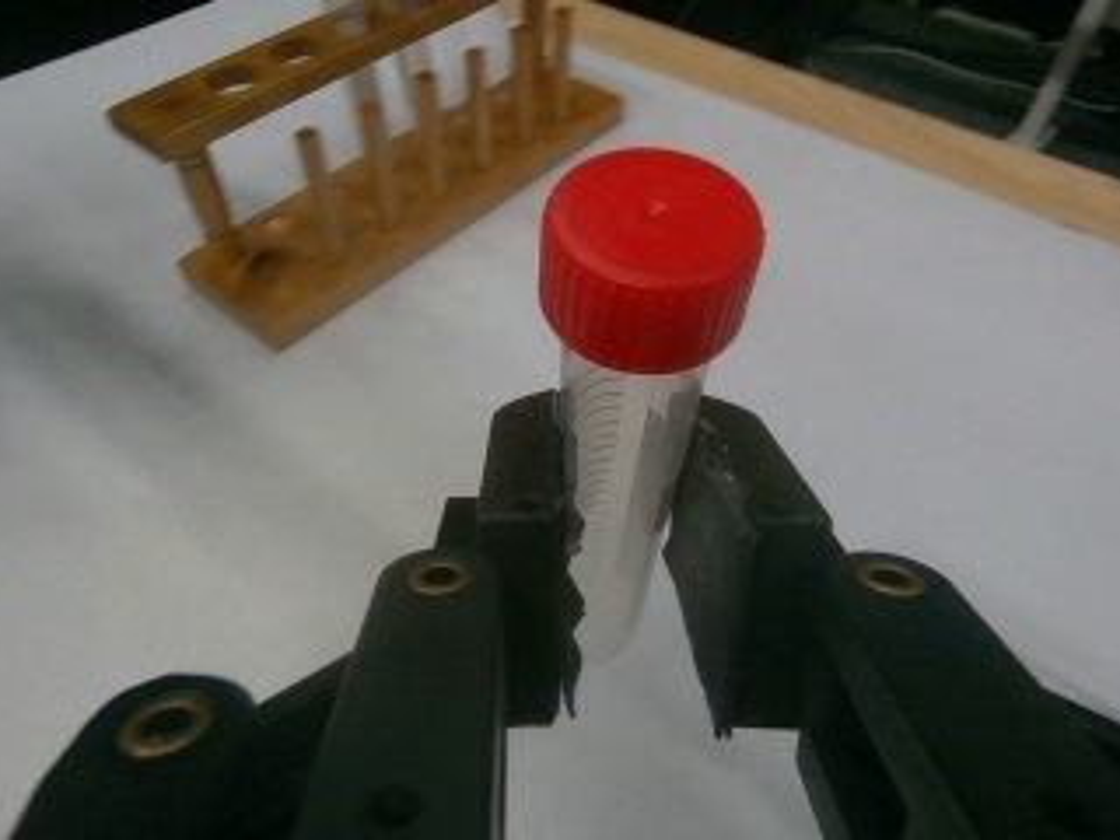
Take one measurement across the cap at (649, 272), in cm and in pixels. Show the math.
Physical span ≈ 1.9 cm
Edge pixels: (642, 373), (658, 153)
Apparent span = sqrt((658 - 642)^2 + (373 - 153)^2) = 221 px
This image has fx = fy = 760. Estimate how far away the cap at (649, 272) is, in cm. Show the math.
Depth = focal length * physical span / apparent span = 760 * 1.9 / 221 = 6.5 cm
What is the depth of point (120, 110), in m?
0.271
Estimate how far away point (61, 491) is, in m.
0.268
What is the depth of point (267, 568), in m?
0.248
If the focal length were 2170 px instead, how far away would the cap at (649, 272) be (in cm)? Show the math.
Depth = focal length * physical span / apparent span = 2170 * 1.9 / 221 = 18.7 cm
